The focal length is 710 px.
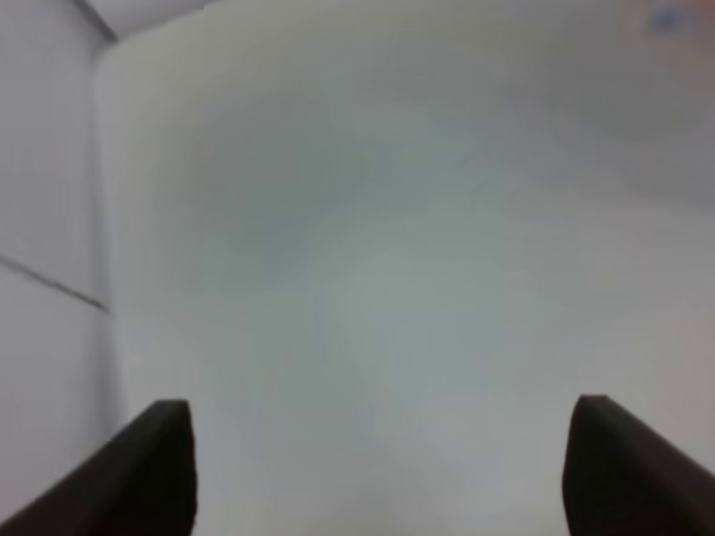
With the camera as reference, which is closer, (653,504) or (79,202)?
(653,504)

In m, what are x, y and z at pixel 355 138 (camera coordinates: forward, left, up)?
(0.512, 0.001, 0.093)

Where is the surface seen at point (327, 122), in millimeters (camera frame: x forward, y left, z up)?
(526, 22, 107)

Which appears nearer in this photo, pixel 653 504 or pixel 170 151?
pixel 653 504

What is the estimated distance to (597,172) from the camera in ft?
1.49

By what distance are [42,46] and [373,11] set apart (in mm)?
261

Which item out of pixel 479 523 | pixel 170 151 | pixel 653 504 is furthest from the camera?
pixel 170 151

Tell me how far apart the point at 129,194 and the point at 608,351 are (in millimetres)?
375

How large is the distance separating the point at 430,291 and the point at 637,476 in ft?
1.23

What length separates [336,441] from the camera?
0.47 m

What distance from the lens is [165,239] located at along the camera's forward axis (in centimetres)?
54.2

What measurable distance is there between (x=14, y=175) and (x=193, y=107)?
0.474 feet

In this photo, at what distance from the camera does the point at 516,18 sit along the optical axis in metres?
0.50

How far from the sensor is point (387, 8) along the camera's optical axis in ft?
1.77

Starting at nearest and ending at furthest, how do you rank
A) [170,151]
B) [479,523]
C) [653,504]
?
[653,504]
[479,523]
[170,151]

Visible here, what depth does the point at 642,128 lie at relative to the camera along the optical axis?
453 mm

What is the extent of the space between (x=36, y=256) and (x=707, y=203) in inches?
17.71

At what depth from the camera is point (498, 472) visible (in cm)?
43.4

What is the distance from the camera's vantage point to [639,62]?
0.46 meters

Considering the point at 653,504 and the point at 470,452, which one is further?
the point at 470,452

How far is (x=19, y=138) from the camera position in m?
0.52

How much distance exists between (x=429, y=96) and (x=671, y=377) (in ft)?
0.79

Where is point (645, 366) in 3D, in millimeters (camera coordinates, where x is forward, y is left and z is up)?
(422, -168, -58)
